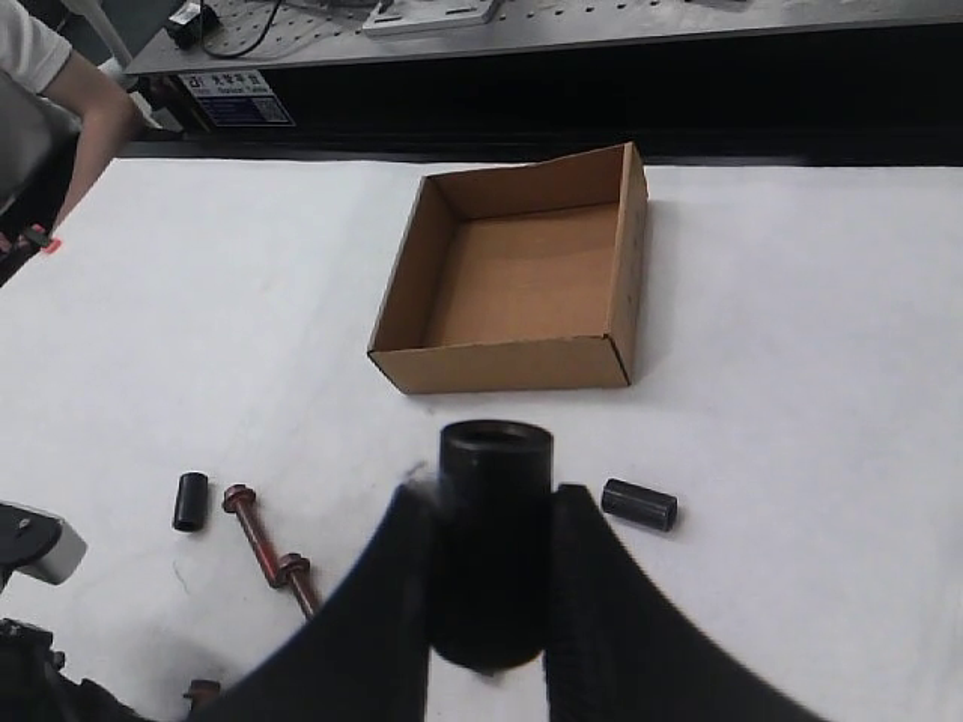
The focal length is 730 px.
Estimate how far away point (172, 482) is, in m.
0.49
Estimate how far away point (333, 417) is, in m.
0.47
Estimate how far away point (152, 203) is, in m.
0.70
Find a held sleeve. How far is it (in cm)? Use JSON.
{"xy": [494, 564], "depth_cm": 10.5}
